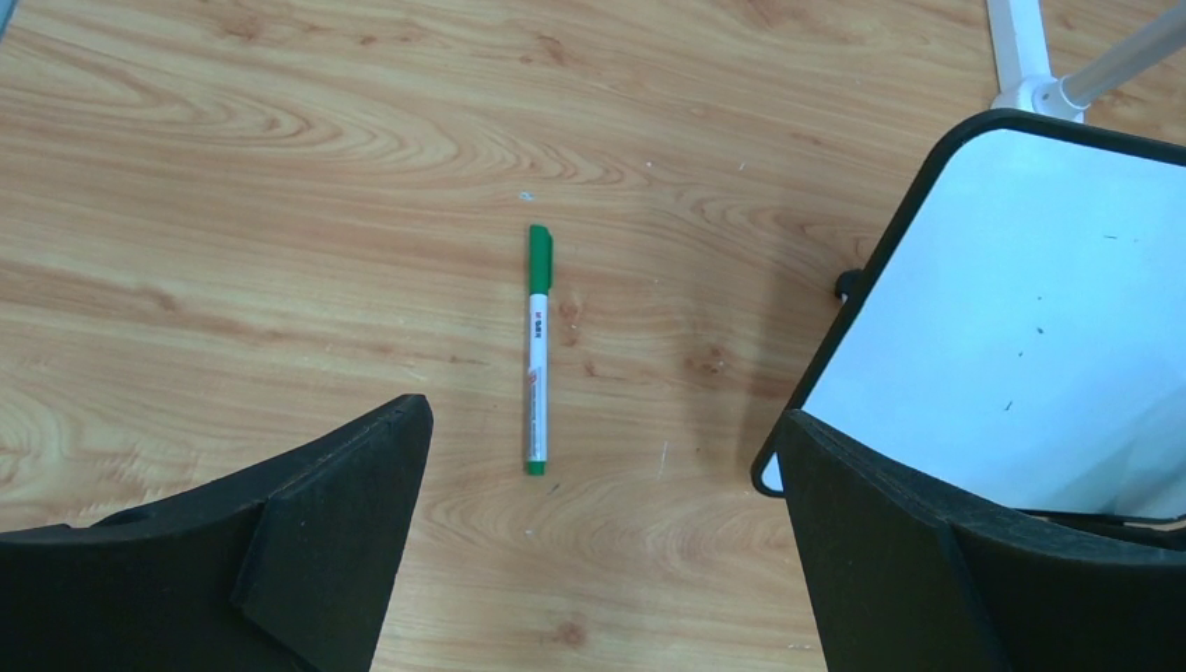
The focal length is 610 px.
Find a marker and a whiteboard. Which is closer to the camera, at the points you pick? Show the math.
Marker: pixel (537, 234), depth ≈ 35.0 cm
Whiteboard: pixel (1002, 377), depth ≈ 29.4 cm
Depths: 29.4 < 35.0
Closer to the camera: whiteboard
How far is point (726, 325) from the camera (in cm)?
37.2
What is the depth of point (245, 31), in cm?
34.9
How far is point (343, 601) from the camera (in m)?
0.102
